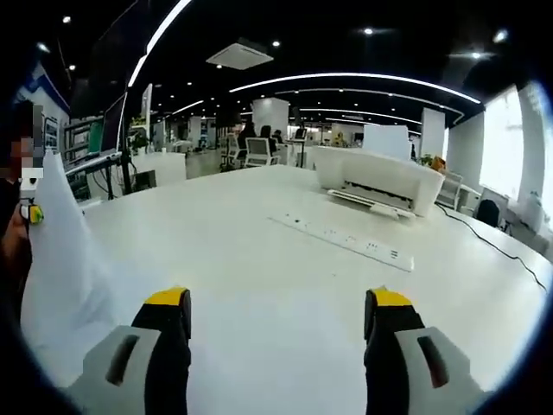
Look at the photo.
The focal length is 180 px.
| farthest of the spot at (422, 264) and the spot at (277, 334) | The spot at (422, 264) |
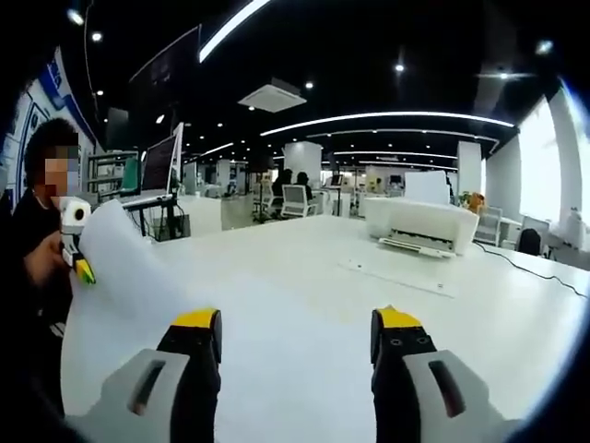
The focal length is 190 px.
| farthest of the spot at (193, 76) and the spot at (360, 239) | The spot at (193, 76) |
